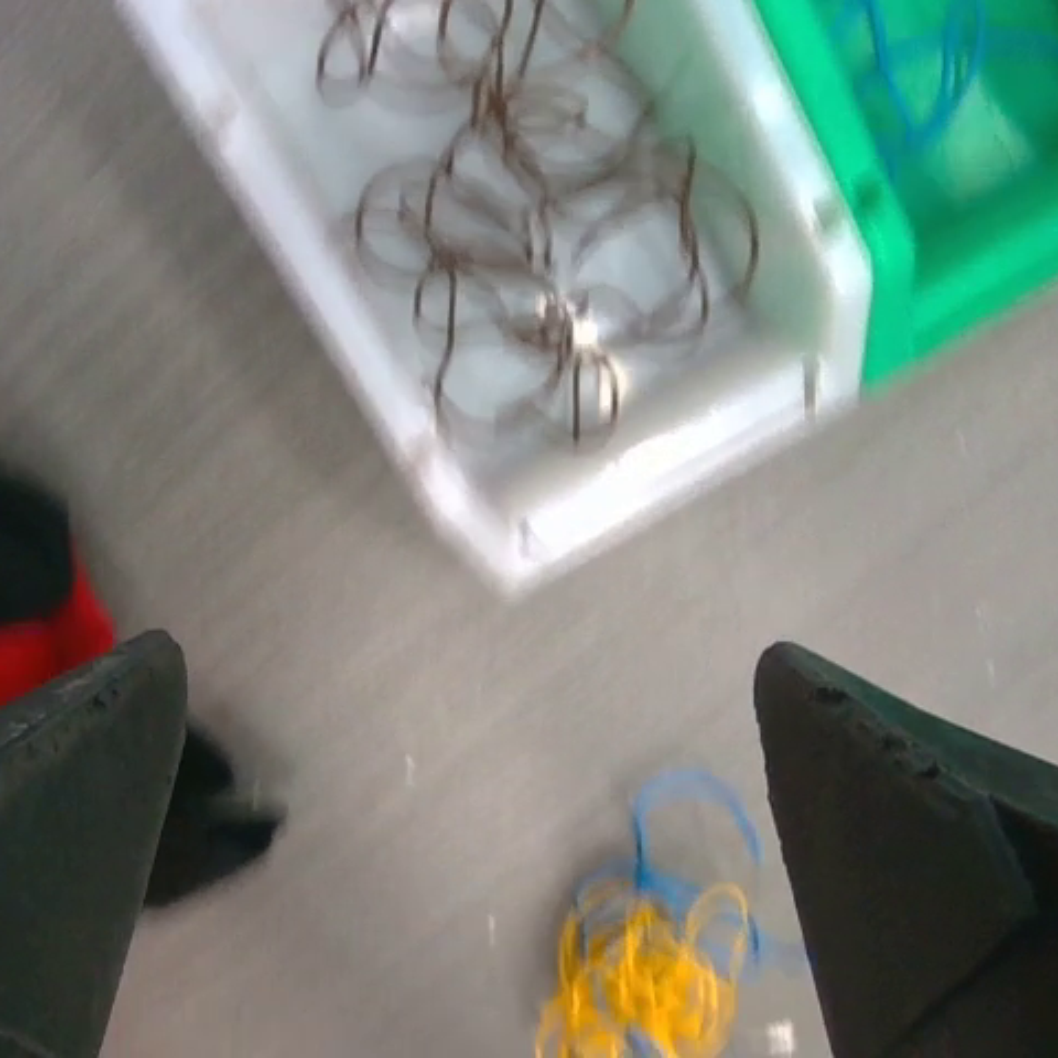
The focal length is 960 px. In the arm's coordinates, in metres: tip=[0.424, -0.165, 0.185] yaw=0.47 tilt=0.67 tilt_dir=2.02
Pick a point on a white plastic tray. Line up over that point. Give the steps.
White plastic tray: pixel (532, 501)
Where the gripper would land: (463, 529)
Error right in the picture ≈ 0.021 m
Error up in the picture ≈ 0.001 m
Picture right, in the arm's axes = (cos(yaw), sin(yaw)) = (cos(0.47), sin(0.47)) = (0.892, 0.453)
Picture up, in the arm's axes = (-sin(yaw), cos(yaw)) = (-0.453, 0.892)
Move = error right * picture right + error up * picture up = 0.021 * (0.892, 0.453) + 0.001 * (-0.453, 0.892) = (0.018, 0.010) m
Target = tip + move = (0.424, -0.165) + (0.018, 0.010) = (0.442, -0.155) m
Distance to move = sqrt(0.018^2 + 0.010^2) = 0.021 m
Lined up before the move (within 0.02 m)? 0.021 >= 0.02, so no
